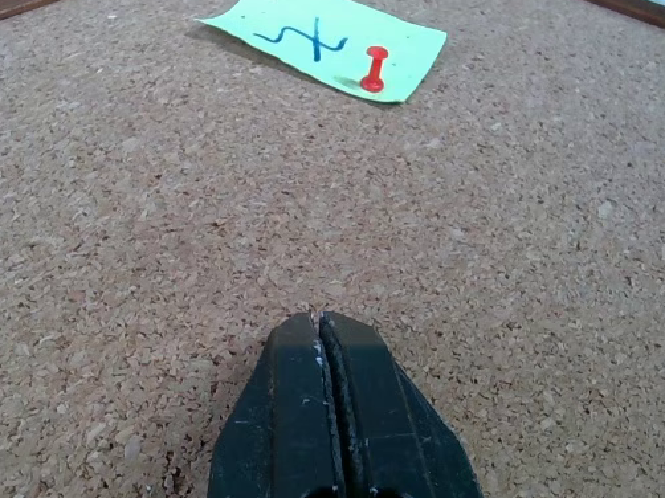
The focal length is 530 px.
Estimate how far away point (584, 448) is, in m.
0.101
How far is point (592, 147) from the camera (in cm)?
16.0
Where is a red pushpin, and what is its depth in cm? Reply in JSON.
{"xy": [371, 84], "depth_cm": 16.7}
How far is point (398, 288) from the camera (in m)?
0.119
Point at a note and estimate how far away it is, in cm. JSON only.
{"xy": [322, 32], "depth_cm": 18.4}
